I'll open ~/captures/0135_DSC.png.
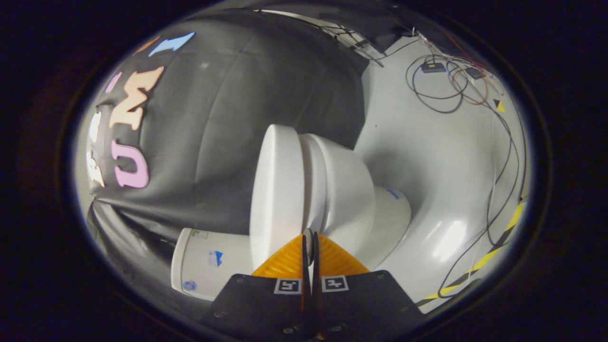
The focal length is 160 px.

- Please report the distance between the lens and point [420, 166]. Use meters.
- It's 0.406 metres away.
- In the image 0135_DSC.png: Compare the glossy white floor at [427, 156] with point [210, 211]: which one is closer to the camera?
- the glossy white floor at [427, 156]
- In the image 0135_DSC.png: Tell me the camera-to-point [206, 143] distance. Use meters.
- Roughly 0.542 metres from the viewpoint.
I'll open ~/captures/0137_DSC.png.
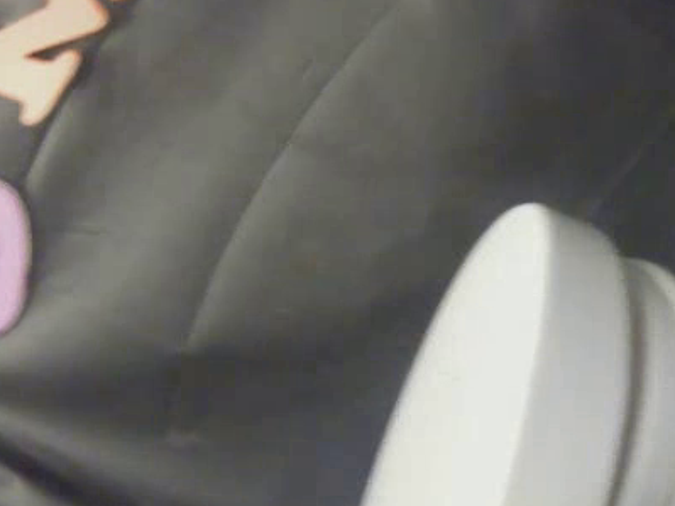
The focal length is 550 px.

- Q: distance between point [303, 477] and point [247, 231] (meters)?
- Just about 0.409 metres.
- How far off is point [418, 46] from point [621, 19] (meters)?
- Somewhere around 0.244 metres.
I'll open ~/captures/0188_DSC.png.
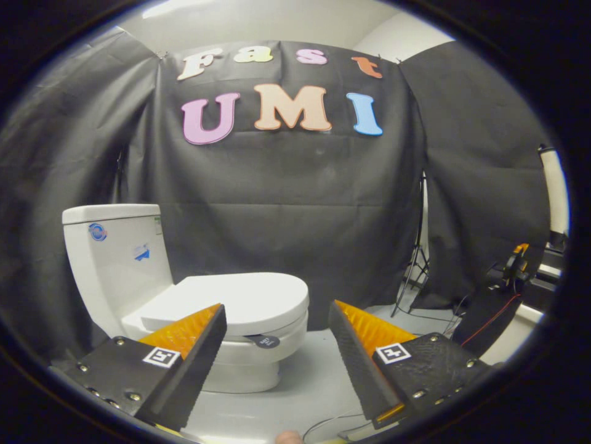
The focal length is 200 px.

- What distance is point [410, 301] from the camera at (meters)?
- Depth: 1.125 metres.
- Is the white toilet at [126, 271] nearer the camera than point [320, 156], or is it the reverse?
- The white toilet at [126, 271].
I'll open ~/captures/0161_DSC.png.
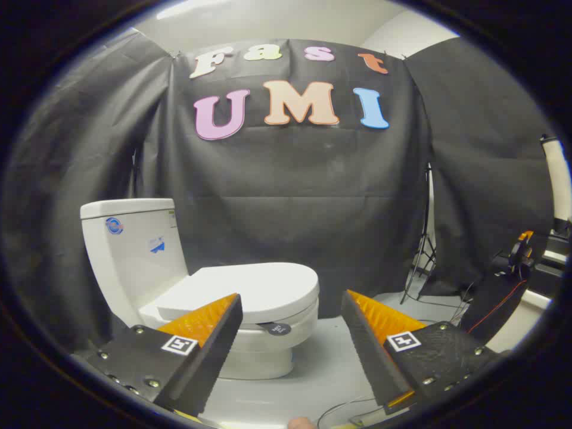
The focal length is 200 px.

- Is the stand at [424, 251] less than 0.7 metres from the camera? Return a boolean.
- false
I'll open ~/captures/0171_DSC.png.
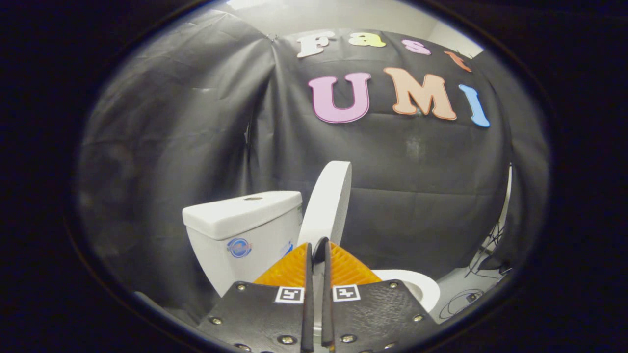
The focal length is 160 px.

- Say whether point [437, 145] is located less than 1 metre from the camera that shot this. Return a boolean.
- true
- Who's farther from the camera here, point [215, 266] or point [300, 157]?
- Point [300, 157].
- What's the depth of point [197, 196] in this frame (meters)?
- 0.461 metres or so.
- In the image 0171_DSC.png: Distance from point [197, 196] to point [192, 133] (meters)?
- My estimate is 0.263 metres.
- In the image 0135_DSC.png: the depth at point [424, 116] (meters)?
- 0.392 metres.
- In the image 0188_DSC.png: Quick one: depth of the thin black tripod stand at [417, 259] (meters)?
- The camera is 1.066 metres from the thin black tripod stand at [417, 259].
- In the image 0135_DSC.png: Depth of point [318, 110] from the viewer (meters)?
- Roughly 0.626 metres from the viewpoint.
